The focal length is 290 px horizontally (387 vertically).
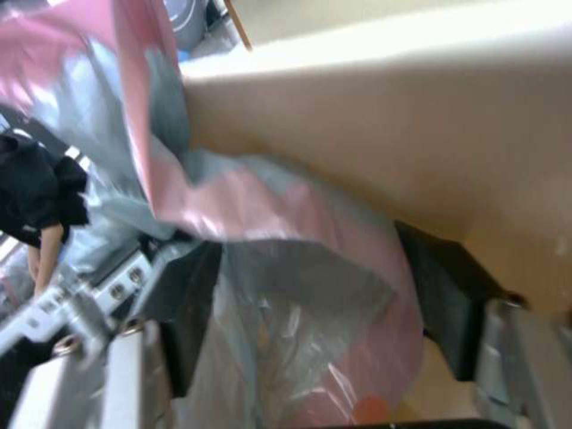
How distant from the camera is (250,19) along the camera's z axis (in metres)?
0.43
